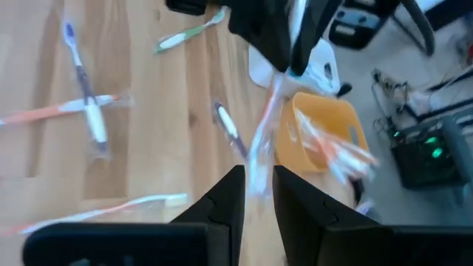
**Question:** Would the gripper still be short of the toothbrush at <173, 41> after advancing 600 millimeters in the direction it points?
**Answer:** No.

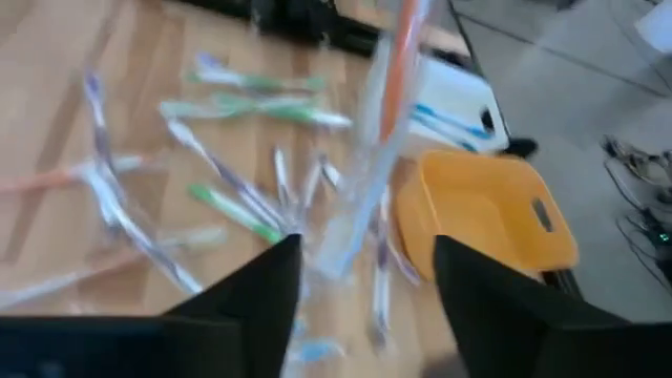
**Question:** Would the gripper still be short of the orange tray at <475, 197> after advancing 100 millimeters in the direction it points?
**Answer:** Yes.

